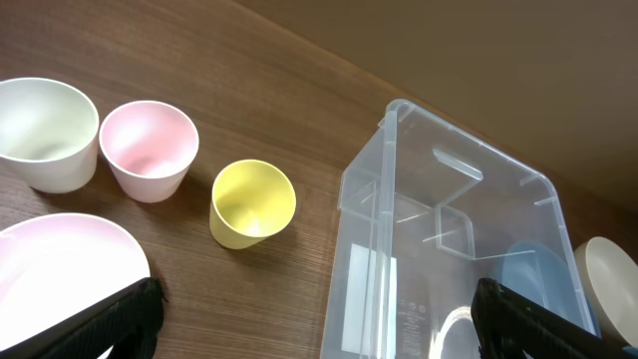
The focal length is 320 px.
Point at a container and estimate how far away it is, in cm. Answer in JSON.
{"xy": [446, 204], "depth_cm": 49.4}
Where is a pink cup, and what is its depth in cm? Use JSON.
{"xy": [150, 138], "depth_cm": 32.1}
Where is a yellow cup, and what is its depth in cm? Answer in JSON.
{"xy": [253, 203], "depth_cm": 36.1}
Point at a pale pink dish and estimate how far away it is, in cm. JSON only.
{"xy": [72, 257], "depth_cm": 27.5}
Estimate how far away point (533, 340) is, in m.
0.07
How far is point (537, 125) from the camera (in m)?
0.64
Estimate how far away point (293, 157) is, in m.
0.44
